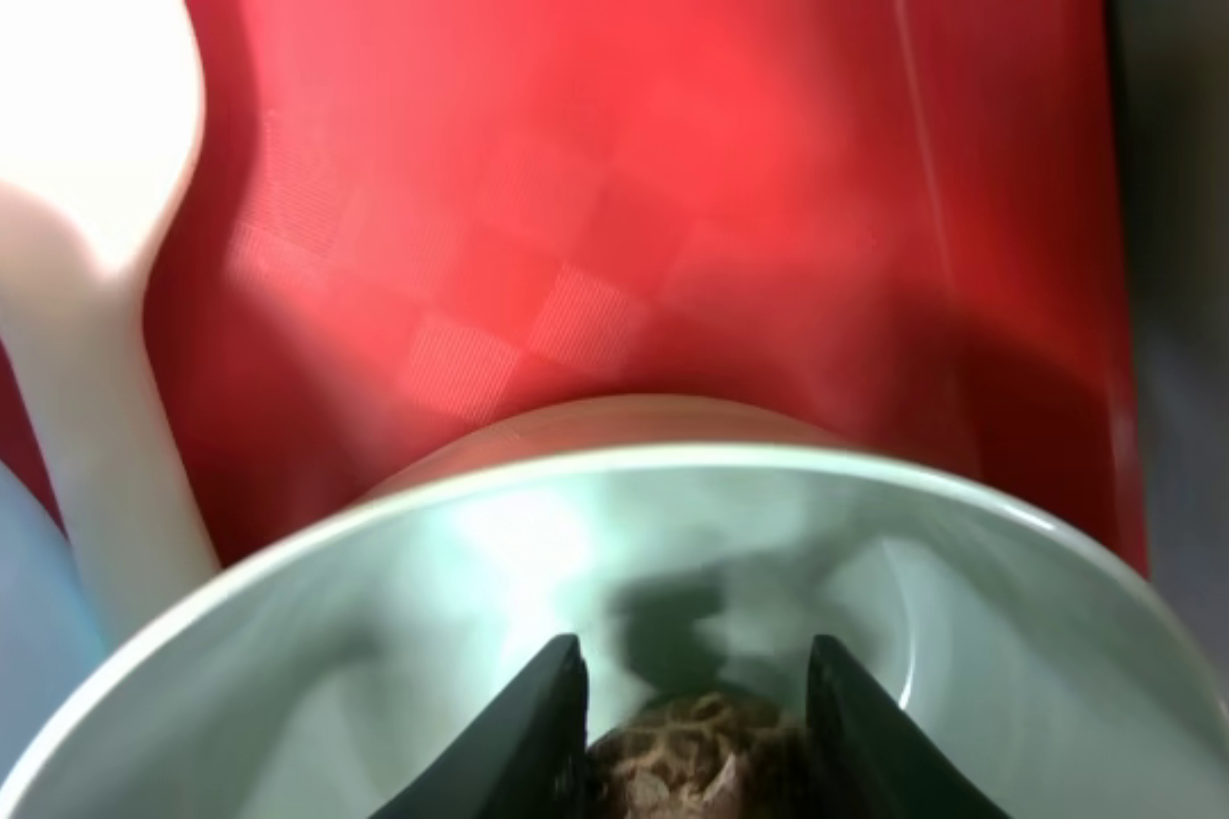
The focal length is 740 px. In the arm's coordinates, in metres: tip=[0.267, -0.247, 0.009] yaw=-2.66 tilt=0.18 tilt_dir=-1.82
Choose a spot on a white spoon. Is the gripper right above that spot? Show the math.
White spoon: at (87, 67)
Where the gripper would land: (695, 672)
Offset right in the image: about -0.059 m
Offset up in the image: about 0.071 m
Image right, in the arm's axes = (cos(yaw), sin(yaw)) = (cos(-2.66), sin(-2.66)) = (-0.886, -0.463)
Image up, in the arm's axes = (-sin(yaw), cos(yaw)) = (0.463, -0.886)
Move = offset right * image right + offset up * image up = -0.059 * (-0.886, -0.463) + 0.071 * (0.463, -0.886) = (0.085, -0.036) m
Goal = tip + move = (0.267, -0.247) + (0.085, -0.036) = (0.352, -0.283) m
Length of the move = sqrt(0.085^2 + (-0.036)^2) = 0.092 m
Lined up (within 0.02 m)? 0.092 >= 0.02, so no
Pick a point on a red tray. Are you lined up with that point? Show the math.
Red tray: at (547, 201)
Where the gripper would land: (695, 672)
Offset right in the image: about -0.017 m
Offset up in the image: about 0.058 m
Image right, in the arm's axes = (cos(yaw), sin(yaw)) = (cos(-2.66), sin(-2.66)) = (-0.886, -0.463)
Image up, in the arm's axes = (-sin(yaw), cos(yaw)) = (0.463, -0.886)
Move = offset right * image right + offset up * image up = -0.017 * (-0.886, -0.463) + 0.058 * (0.463, -0.886) = (0.042, -0.044) m
Goal = tip + move = (0.267, -0.247) + (0.042, -0.044) = (0.309, -0.291) m
Length of the move = sqrt(0.042^2 + (-0.044)^2) = 0.061 m
Lined up (within 0.02 m)? 0.061 >= 0.02, so no
